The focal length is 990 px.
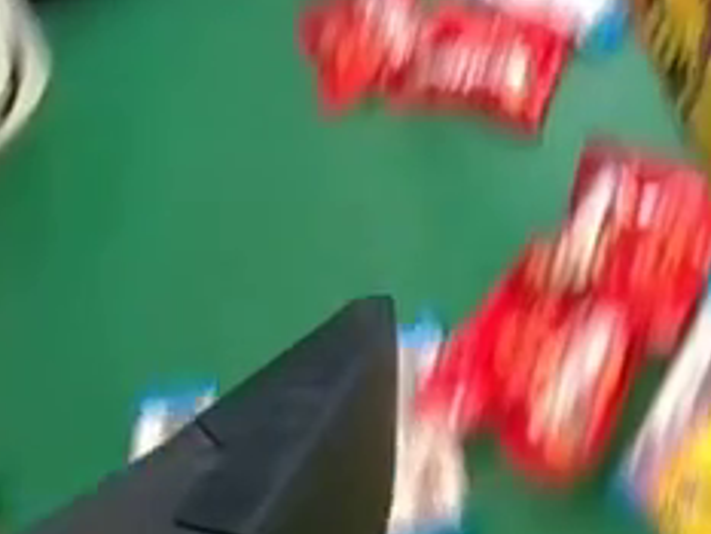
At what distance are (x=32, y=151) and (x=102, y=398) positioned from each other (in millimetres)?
168

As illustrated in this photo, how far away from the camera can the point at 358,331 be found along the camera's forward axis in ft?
0.312

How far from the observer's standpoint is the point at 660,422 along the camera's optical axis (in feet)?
1.104

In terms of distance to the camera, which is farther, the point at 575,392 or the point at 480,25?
the point at 480,25

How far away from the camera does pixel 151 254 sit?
46.6 cm

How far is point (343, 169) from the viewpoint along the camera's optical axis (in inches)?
18.14

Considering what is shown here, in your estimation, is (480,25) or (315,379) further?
(480,25)

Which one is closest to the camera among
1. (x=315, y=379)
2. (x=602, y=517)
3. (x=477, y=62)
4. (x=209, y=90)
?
(x=315, y=379)

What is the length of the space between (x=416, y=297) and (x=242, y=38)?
0.679 ft

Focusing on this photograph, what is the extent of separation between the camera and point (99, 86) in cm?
54.9

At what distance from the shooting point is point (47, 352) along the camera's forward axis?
17.75 inches

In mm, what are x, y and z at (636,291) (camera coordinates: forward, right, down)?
(362, 105, 9)

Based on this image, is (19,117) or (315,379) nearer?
(315,379)

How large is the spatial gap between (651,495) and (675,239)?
0.101 m

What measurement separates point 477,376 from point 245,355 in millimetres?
102

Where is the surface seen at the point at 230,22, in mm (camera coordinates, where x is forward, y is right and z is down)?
(551, -68, -136)

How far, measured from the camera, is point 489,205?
0.423 m

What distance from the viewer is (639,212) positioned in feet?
1.250

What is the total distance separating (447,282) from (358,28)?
0.165 m

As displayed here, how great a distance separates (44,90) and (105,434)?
231 millimetres

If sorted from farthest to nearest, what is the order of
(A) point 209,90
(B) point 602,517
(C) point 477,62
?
1. (A) point 209,90
2. (C) point 477,62
3. (B) point 602,517

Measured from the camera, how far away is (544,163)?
42.7 centimetres

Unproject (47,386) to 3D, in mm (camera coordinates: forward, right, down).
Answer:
(440, -127, 48)
